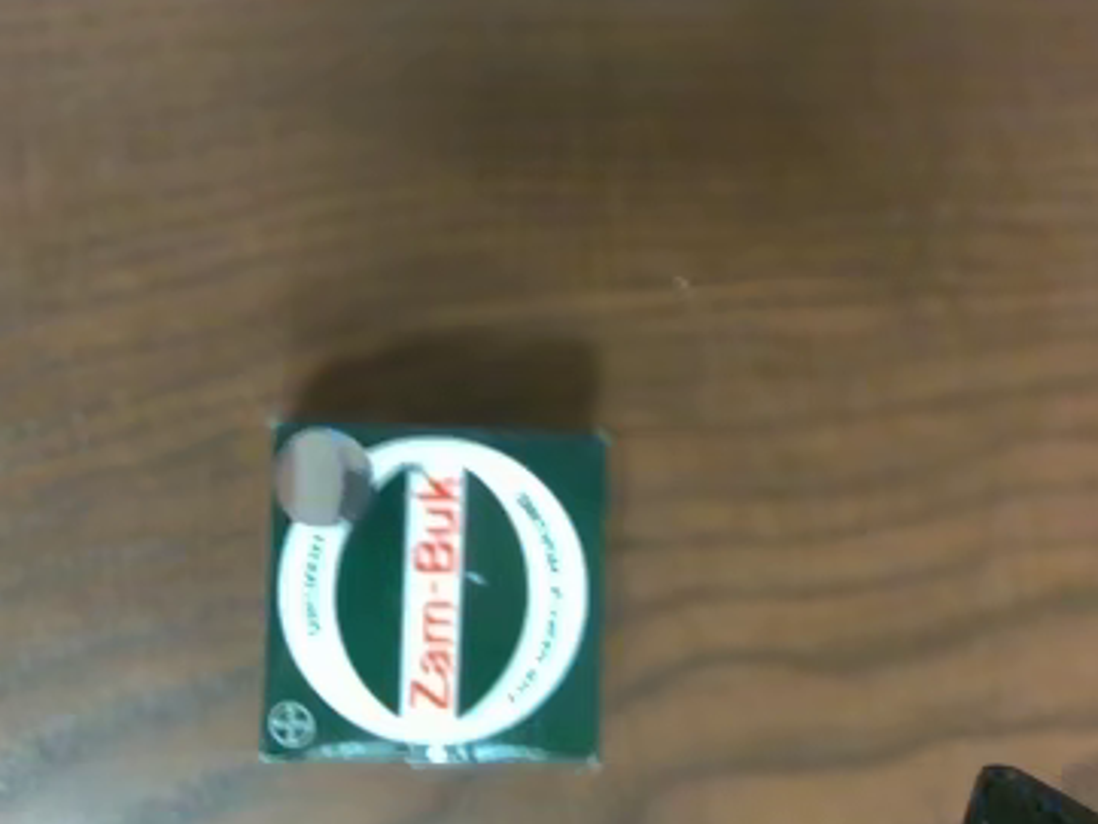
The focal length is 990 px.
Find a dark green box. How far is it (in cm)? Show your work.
Pixel: (433, 600)
Edges: (429, 761), (441, 430)
Size in the image = √((441 − 429)² + (761 − 430)²) = 331 px
True size ≈ 6.0 cm
Depth = focal length × true size ÷ size in the image = 990 × 6.0 ÷ 331 = 17.9 cm
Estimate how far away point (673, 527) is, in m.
0.211
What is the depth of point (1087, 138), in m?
0.220
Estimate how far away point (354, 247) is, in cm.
20.4
